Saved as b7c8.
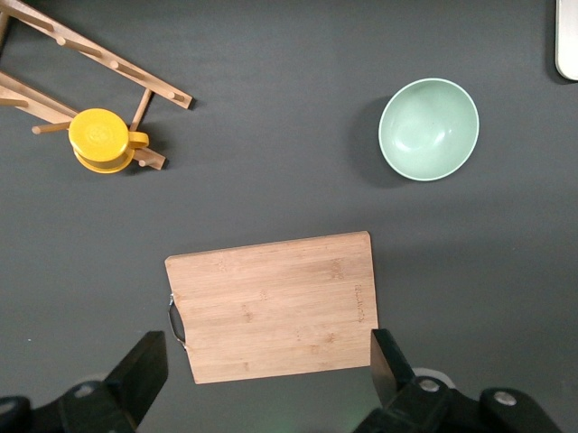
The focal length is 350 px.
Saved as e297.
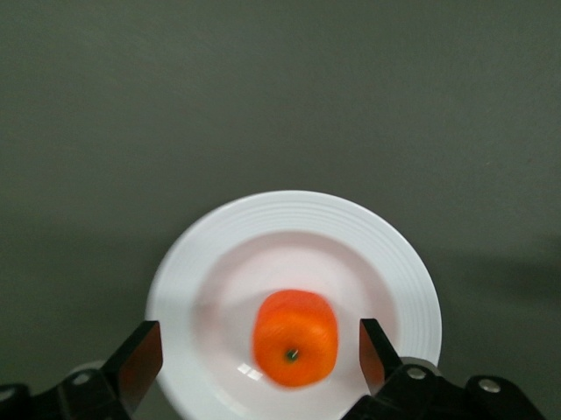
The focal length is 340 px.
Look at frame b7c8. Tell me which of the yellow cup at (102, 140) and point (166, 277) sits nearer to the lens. The yellow cup at (102, 140).
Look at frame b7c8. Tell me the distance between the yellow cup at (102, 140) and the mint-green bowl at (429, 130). 0.447 meters.
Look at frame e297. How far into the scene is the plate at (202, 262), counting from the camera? 0.262 meters.
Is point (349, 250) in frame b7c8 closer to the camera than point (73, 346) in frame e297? No.
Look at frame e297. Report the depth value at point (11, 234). 0.303 meters.
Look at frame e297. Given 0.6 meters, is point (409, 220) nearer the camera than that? Yes.
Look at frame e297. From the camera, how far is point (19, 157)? 0.292 meters.
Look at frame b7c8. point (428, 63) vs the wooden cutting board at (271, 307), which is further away The wooden cutting board at (271, 307).
